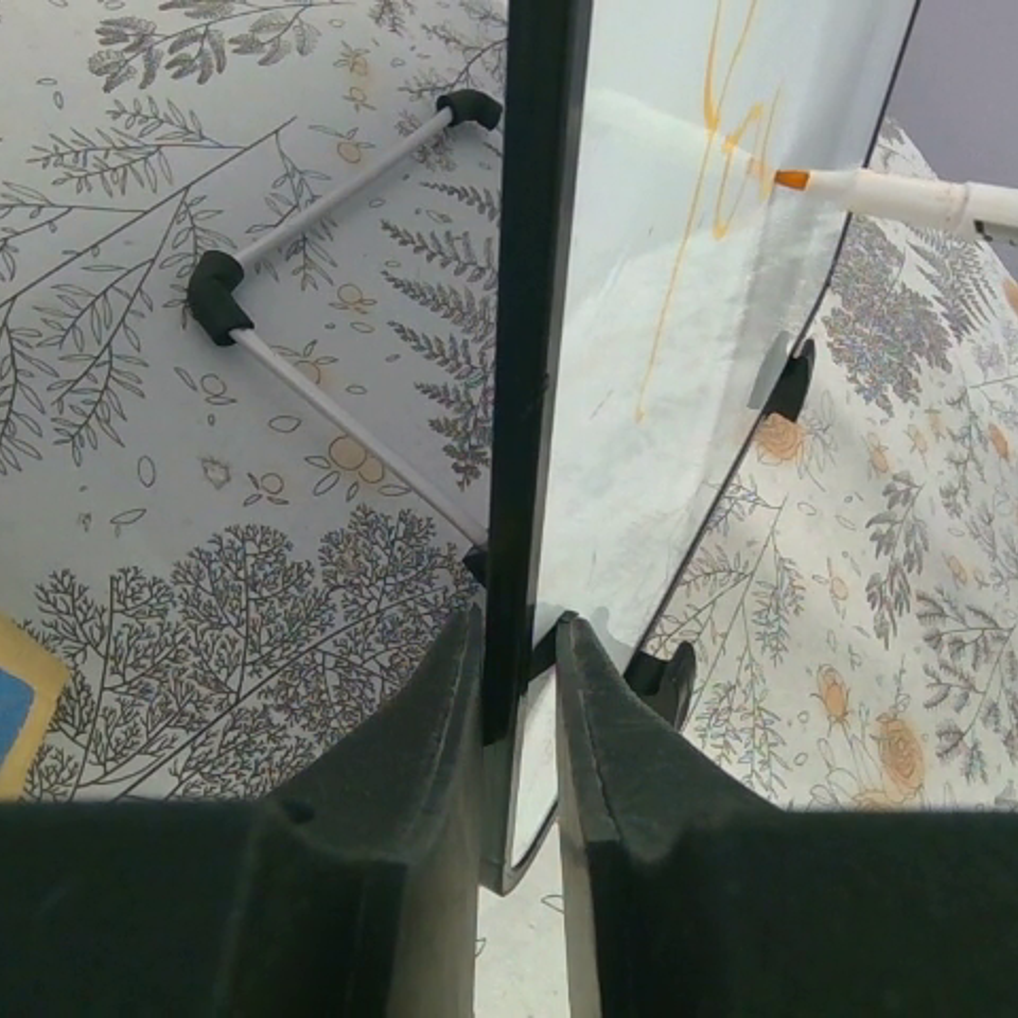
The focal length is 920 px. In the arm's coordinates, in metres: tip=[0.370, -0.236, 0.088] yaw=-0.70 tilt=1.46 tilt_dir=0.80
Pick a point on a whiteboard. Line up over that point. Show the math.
Whiteboard: at (736, 85)
Spot straight below the gripper: (525, 633)
Offset right in the picture ~ -0.011 m (measured parallel to the ground, though from here the point appears right of the landing spot)
Offset up in the picture ~ 0.055 m
Picture right, in the arm's axes = (cos(yaw), sin(yaw)) = (cos(-0.70), sin(-0.70)) = (0.765, -0.644)
Picture up, in the arm's axes = (-sin(yaw), cos(yaw)) = (0.644, 0.765)
Move = offset right * picture right + offset up * picture up = -0.011 * (0.765, -0.644) + 0.055 * (0.644, 0.765) = (0.027, 0.049) m
Target = tip + move = (0.370, -0.236) + (0.027, 0.049) = (0.397, -0.187) m
Distance to move = sqrt(0.027**2 + 0.049**2) = 0.056 m
Lined up before moving (within 0.02 m)? 0.056 >= 0.02, so no
